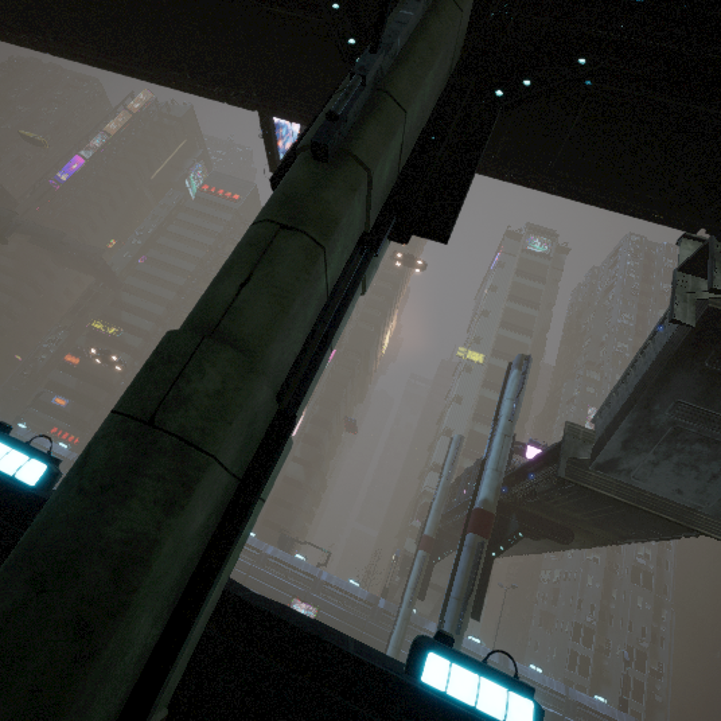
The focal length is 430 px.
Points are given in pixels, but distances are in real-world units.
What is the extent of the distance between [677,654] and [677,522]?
78844 mm

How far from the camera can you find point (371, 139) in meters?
3.80

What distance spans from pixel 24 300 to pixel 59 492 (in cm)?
8858

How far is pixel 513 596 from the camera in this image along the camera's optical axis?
69.3 m

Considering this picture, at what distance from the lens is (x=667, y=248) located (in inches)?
3139

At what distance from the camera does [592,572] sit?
2196 inches

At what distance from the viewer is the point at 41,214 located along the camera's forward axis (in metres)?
73.0

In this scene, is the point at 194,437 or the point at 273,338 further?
the point at 273,338

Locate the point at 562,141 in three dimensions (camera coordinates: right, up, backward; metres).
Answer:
(3.91, 4.24, -8.34)

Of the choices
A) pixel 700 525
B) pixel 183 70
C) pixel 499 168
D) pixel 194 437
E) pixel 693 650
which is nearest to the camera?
pixel 194 437

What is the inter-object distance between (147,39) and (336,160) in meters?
9.68

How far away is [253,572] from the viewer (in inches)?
1644

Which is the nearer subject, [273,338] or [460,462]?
[273,338]

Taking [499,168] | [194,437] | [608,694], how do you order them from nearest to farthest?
1. [194,437]
2. [499,168]
3. [608,694]

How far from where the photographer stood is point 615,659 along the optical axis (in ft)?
173

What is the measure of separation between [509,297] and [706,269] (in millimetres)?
69321

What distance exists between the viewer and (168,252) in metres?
70.9

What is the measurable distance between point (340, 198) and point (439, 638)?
174 inches

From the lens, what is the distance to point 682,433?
40.8 ft

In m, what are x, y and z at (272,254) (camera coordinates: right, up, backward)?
(-0.66, 0.80, -3.19)

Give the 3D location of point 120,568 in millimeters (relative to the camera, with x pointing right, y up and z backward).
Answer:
(-1270, -1094, -2265)

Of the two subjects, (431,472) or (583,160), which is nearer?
(583,160)

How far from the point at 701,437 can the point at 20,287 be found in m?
87.7
